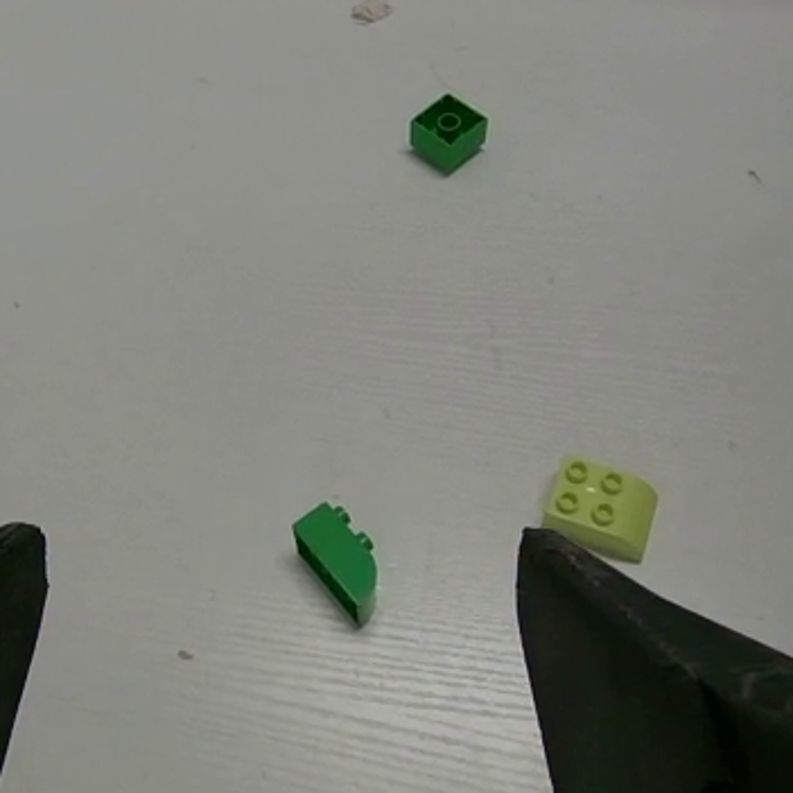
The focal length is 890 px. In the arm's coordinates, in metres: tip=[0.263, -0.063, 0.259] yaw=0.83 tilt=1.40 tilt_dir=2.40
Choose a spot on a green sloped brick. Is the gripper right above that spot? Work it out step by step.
Green sloped brick: at (342, 559)
Going straight down, the gripper lands at: (313, 786)
Offset right in the image ≈ 0.014 m
Offset up in the image ≈ 0.087 m
Image right, in the arm's axes = (cos(yaw), sin(yaw)) = (cos(0.83), sin(0.83)) = (0.675, 0.738)
Image up, in the arm's axes = (-sin(yaw), cos(yaw)) = (-0.738, 0.675)
Move = offset right × image right + offset up × image up = 0.014 × (0.675, 0.738) + 0.087 × (-0.738, 0.675) = (-0.055, 0.069) m
Goal = tip + move = (0.263, -0.063) + (-0.055, 0.069) = (0.208, 0.006) m
Distance to move = √((-0.055)² + 0.069²) = 0.088 m
Lined up (within 0.02 m)? 0.088 ≥ 0.02, so no
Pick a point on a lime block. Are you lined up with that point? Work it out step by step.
Lime block: at (602, 507)
Going straight down, the gripper lands at: (313, 786)
Offset right in the image ≈ 0.129 m
Offset up in the image ≈ 0.112 m
Image right, in the arm's axes = (cos(yaw), sin(yaw)) = (cos(0.83), sin(0.83)) = (0.675, 0.738)
Image up, in the arm's axes = (-sin(yaw), cos(yaw)) = (-0.738, 0.675)
Move = offset right × image right + offset up × image up = 0.129 × (0.675, 0.738) + 0.112 × (-0.738, 0.675) = (0.004, 0.171) m
Goal = tip + move = (0.263, -0.063) + (0.004, 0.171) = (0.267, 0.108) m
Distance to move = √(0.004² + 0.171²) = 0.171 m
Lined up (within 0.02 m)? 0.171 ≥ 0.02, so no
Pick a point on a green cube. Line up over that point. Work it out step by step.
Green cube: at (448, 127)
Going straight down, the gripper lands at: (313, 786)
Offset right in the image ≈ 0.079 m
Offset up in the image ≈ 0.350 m
Image right, in the arm's axes = (cos(yaw), sin(yaw)) = (cos(0.83), sin(0.83)) = (0.675, 0.738)
Image up, in the arm's axes = (-sin(yaw), cos(yaw)) = (-0.738, 0.675)
Move = offset right × image right + offset up × image up = 0.079 × (0.675, 0.738) + 0.350 × (-0.738, 0.675) = (-0.205, 0.295) m
Goal = tip + move = (0.263, -0.063) + (-0.205, 0.295) = (0.058, 0.232) m
Distance to move = √((-0.205)² + 0.295²) = 0.359 m
Lined up to begin with (within 0.02 m)? 0.359 ≥ 0.02, so no
